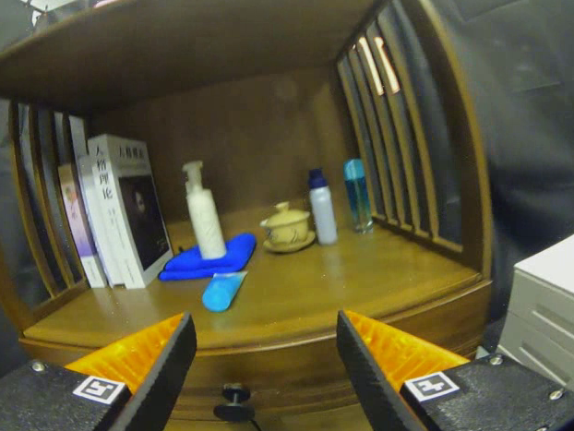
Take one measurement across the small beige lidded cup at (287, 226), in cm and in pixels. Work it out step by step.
Real size ≈ 7.6 cm
Opposite edges: (265, 232), (311, 221)
Apparent size = √((311 - 265)² + (232 - 221)²) = 47 px
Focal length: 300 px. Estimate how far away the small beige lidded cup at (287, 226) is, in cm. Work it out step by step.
Distance from the camera = focal length · real size / apparent size = 300 · 7.6 / 47 = 48.5 cm
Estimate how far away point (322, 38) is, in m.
0.41
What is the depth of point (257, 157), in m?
0.57
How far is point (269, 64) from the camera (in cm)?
49.8
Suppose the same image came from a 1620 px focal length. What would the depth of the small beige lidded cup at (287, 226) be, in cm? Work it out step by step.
Distance from the camera = focal length · real size / apparent size = 1620 · 7.6 / 47 = 262.0 cm
